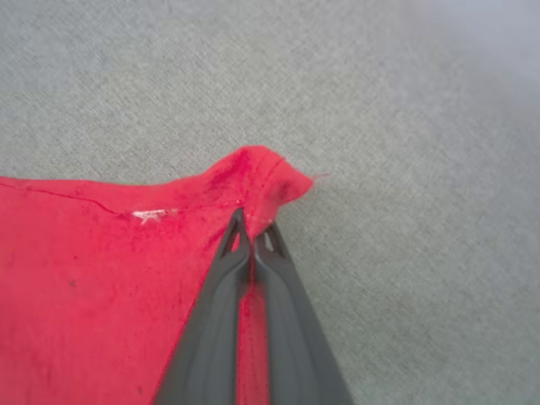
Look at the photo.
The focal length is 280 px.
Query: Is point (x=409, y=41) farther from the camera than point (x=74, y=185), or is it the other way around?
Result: Point (x=409, y=41)
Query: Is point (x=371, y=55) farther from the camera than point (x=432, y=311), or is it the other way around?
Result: Point (x=371, y=55)
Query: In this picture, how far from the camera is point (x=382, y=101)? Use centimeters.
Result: 18.4 centimetres
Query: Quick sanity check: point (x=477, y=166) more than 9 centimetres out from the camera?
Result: Yes
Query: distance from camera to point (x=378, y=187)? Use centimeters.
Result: 17.1 centimetres
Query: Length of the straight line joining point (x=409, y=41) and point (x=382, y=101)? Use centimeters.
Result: 6.0 centimetres
